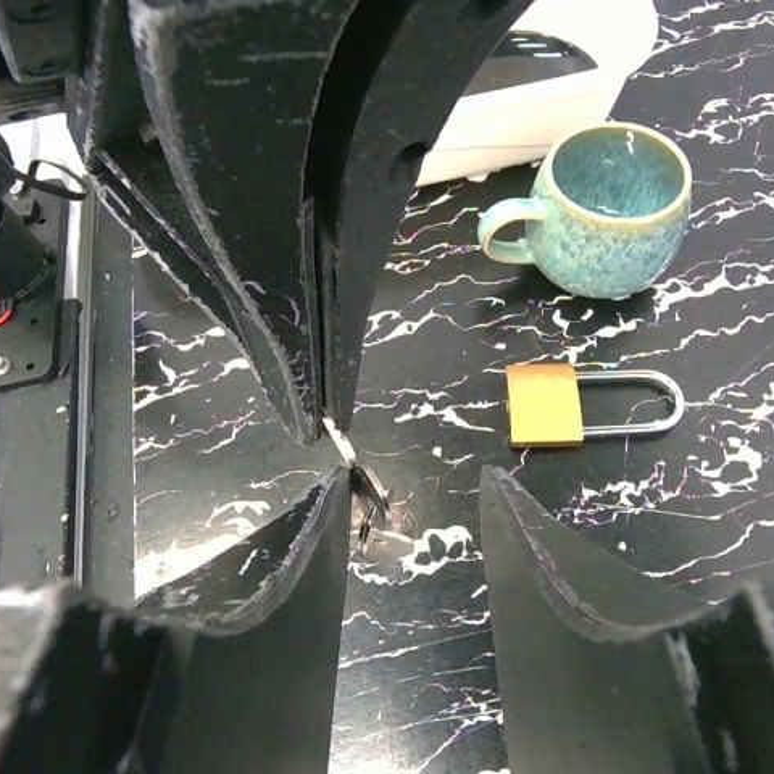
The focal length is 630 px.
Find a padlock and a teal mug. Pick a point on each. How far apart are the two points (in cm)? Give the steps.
Padlock: pixel (544, 407), depth ≈ 40.2 cm
Teal mug: pixel (576, 213), depth ≈ 38.8 cm
Gap in the image plane ≈ 12.1 cm
Depth gap = 40.2 − 38.8 = 1.4 cm
Straight-line distance = √(gap in the image plane² + depth gap²) = √(12.1² + 1.4²) = 12.2 cm
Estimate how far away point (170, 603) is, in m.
0.072
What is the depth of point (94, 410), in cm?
43.9
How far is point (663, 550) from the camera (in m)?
0.372
